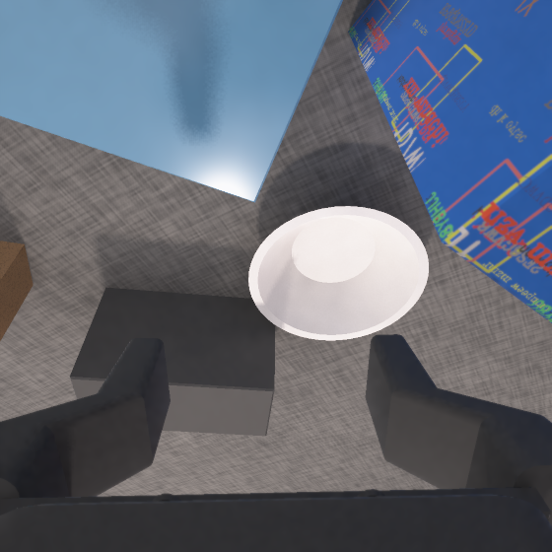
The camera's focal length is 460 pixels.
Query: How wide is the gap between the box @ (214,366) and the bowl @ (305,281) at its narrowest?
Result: 4 millimetres
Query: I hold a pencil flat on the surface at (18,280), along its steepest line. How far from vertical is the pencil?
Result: 0 degrees
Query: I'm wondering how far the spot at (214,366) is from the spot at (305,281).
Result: 63 millimetres
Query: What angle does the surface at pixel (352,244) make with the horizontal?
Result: 0 degrees
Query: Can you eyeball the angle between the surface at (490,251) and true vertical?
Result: 90 degrees
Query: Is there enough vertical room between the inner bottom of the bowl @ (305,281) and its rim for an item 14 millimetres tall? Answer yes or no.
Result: yes
